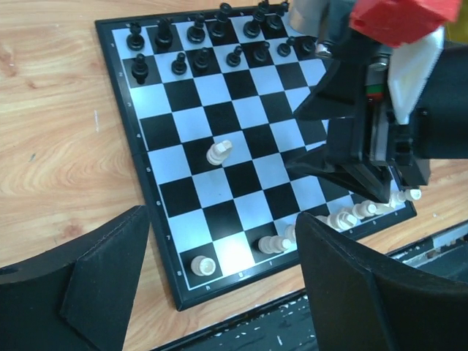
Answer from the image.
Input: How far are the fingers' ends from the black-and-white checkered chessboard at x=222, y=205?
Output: 14.4 cm
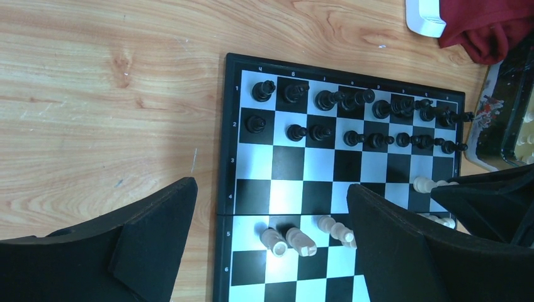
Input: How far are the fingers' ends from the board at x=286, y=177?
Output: 10.4 cm
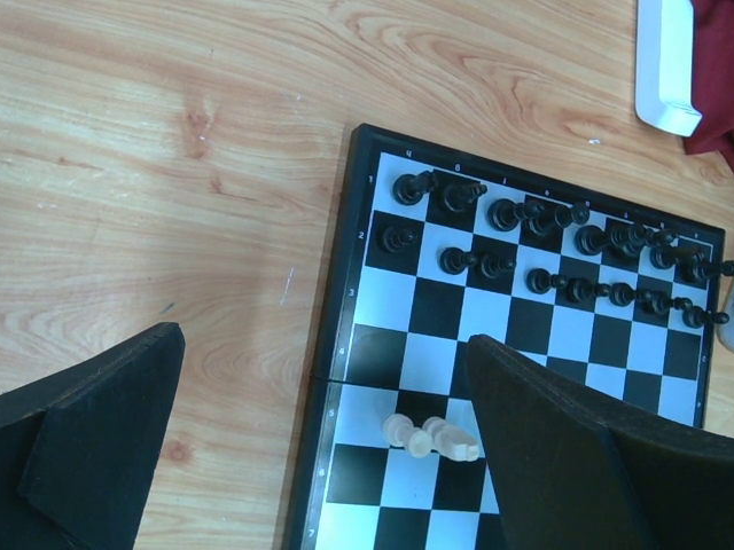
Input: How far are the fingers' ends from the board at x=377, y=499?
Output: 15.8 cm
